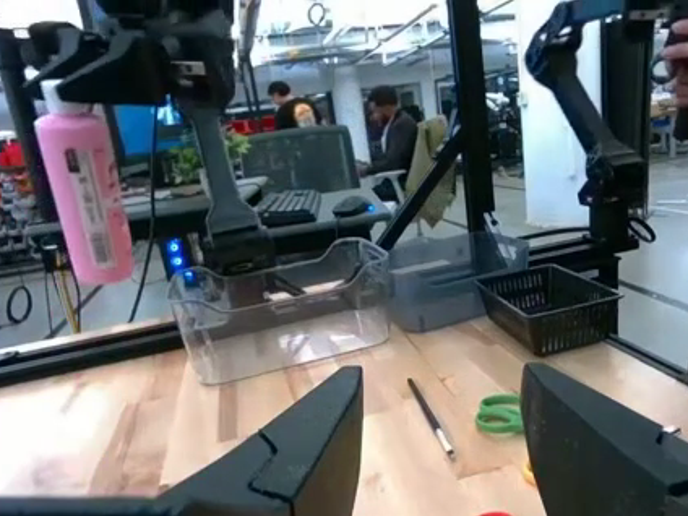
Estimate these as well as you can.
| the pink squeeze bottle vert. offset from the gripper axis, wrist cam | 2.8 centimetres up |
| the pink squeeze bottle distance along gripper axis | 31.3 centimetres |
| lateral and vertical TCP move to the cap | 26.7 centimetres to the left, then 5.6 centimetres up |
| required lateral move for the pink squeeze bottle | left |
